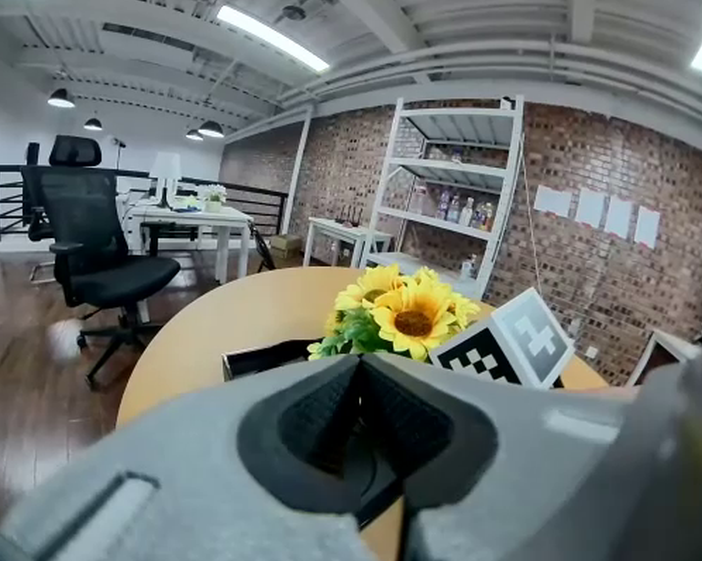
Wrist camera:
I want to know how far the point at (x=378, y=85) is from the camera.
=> Approx. 83.7 in
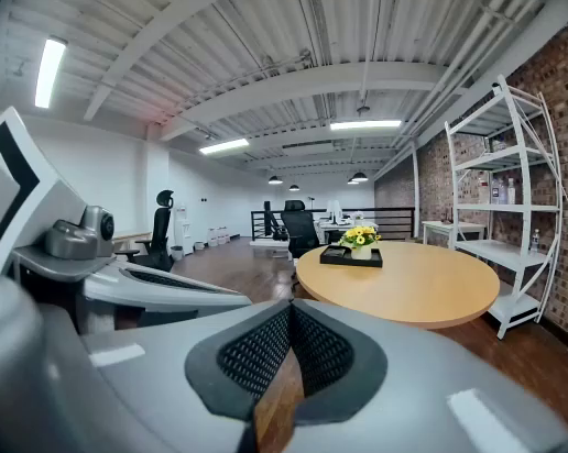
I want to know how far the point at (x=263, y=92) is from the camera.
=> Approx. 78.9 in
